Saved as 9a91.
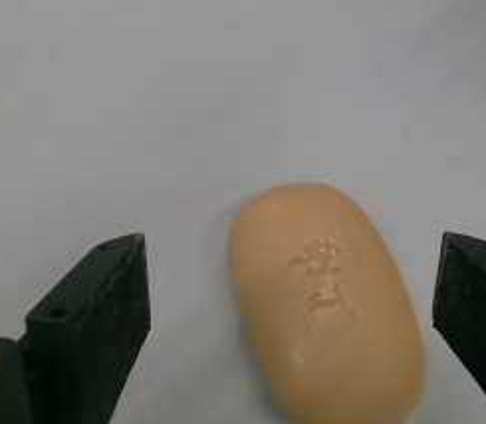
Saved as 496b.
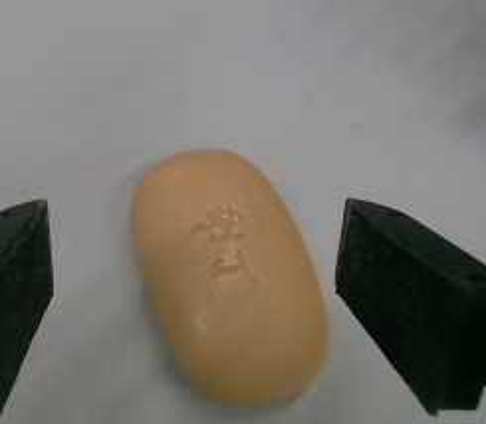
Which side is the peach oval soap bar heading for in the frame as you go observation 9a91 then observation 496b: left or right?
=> left
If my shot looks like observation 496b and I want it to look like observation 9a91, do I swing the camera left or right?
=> left
